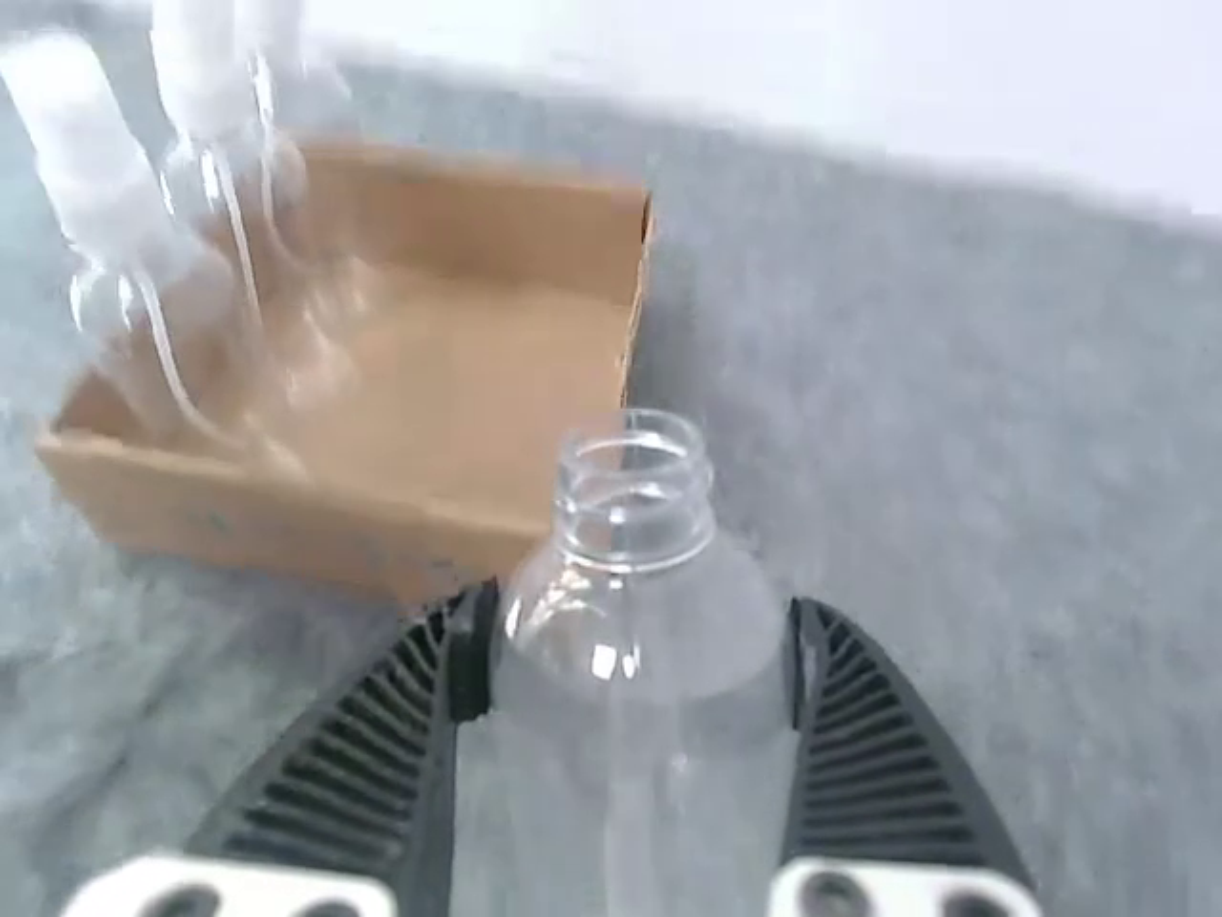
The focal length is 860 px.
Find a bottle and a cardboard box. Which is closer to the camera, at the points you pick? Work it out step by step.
Bottle: pixel (642, 736), depth ≈ 12.0 cm
Cardboard box: pixel (493, 276), depth ≈ 37.8 cm
Compare the depths: 12.0 < 37.8
Closer: bottle
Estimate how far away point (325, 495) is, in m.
0.245
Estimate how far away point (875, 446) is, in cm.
35.8
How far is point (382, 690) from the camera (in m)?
0.105
